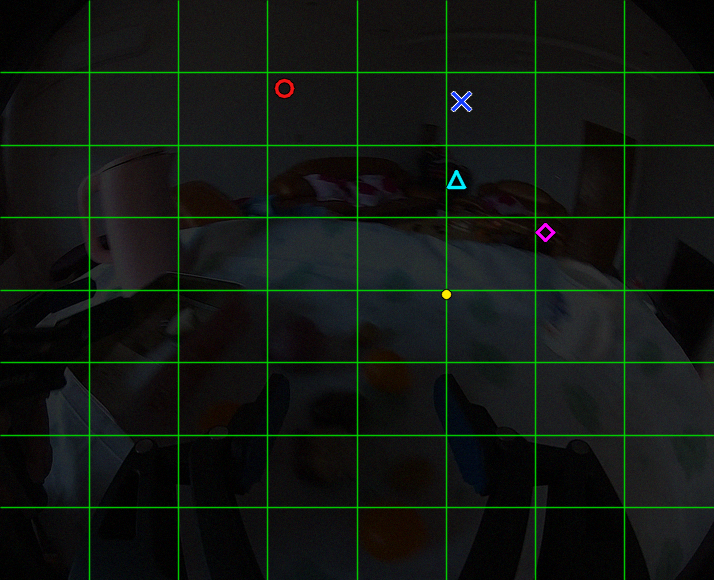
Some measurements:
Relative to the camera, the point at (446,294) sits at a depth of 0.4 metres.
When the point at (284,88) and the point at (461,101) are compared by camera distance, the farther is the point at (461,101).
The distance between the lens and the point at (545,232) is 2.5 metres.
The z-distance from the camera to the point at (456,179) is 3.5 metres.
